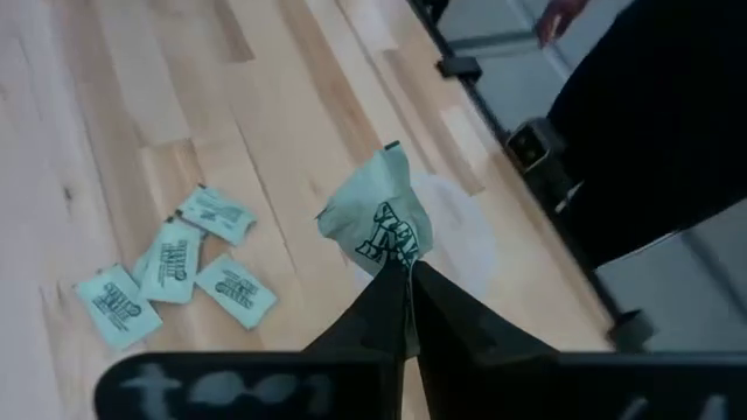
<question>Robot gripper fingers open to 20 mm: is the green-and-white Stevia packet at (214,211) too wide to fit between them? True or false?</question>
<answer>True</answer>
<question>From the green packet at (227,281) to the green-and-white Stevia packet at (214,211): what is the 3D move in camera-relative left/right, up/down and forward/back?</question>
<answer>19 mm left, then 57 mm up, then 21 mm forward</answer>
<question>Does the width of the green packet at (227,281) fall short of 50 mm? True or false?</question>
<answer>True</answer>
